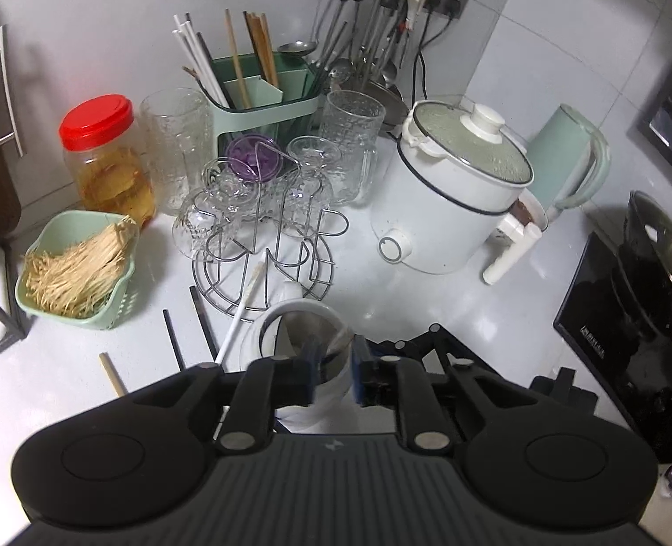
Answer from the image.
From the camera's point of view, which is nearer: pixel <492, 330> or the white electric pot at <460, 178>?
Answer:
the white electric pot at <460, 178>
What's the depth to the green basket at <78, 274>? (Unit: inches)
Answer:
10.0 inches
How far is pixel <400, 204> away from the black cooktop at <601, 324>? (Unit: inches)
Answer:
18.1 inches
Measure how far the green basket at <78, 274> and the green utensil holder at <265, 104> are from each other. (Unit: inches)
Answer:
11.6 inches
How much further from the camera does the black cooktop at <601, 324> appear to be than pixel <464, 171>? (Unit: inches)
Answer:
6.2 inches
camera to the green utensil holder at <265, 104> distance pls
(Unit: inches)
Answer:
14.6 inches
How far is pixel <334, 439> from me, looking through this camera? (Unit: inches)
Answer:
2.4 inches
Can you tell how far pixel <223, 336> is from the camera? (Unit: inches)
Answer:
12.9 inches
